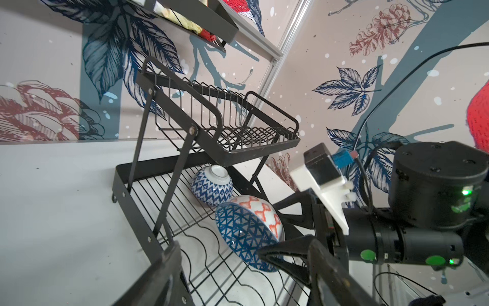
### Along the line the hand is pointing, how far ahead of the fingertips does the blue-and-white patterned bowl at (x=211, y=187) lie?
Around 10.5 inches.

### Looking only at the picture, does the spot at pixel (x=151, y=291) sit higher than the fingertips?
No.

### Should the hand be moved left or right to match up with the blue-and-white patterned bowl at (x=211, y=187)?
Left.

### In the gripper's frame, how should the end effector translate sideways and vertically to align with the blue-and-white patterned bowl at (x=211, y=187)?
Left 3.0 inches, down 6.9 inches.

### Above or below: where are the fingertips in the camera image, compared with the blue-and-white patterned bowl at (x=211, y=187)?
Below.

